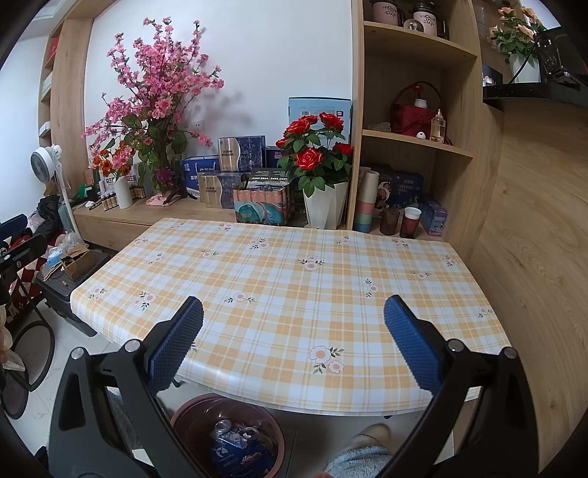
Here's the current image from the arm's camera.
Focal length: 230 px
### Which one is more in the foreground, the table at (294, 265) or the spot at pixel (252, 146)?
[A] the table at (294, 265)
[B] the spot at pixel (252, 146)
A

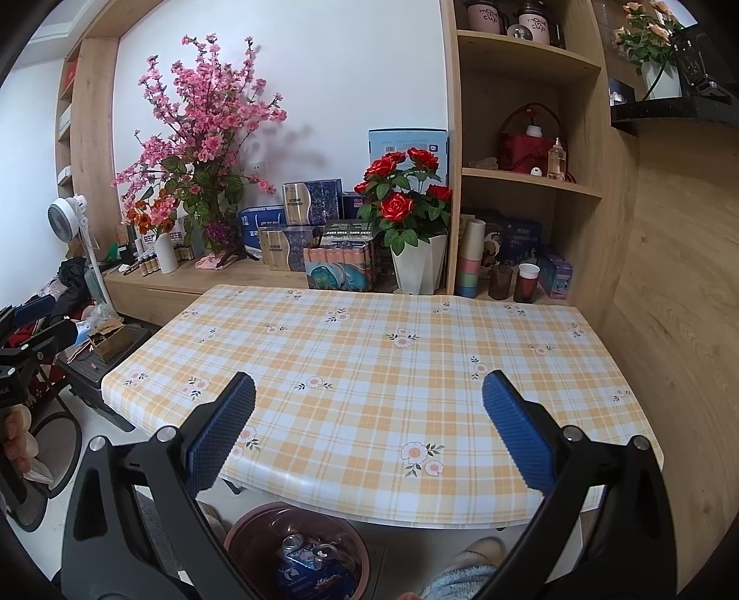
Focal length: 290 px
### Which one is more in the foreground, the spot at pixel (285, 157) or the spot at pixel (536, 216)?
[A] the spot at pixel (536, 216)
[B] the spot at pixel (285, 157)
A

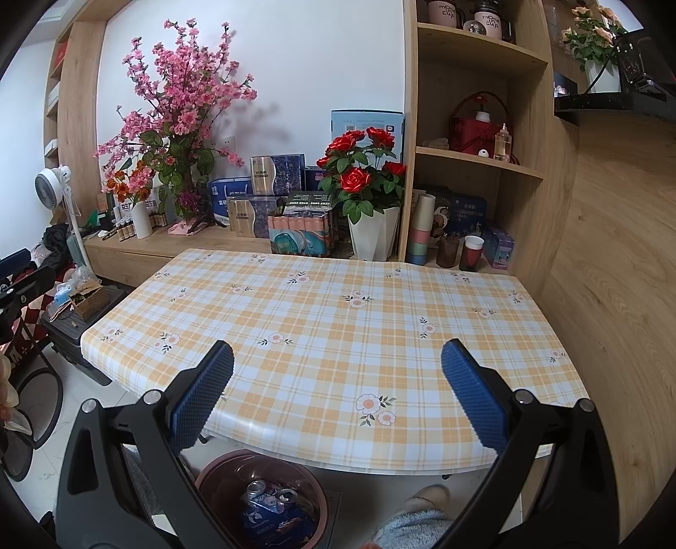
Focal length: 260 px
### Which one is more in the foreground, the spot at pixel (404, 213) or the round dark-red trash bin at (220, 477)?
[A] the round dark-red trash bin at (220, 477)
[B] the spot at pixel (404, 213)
A

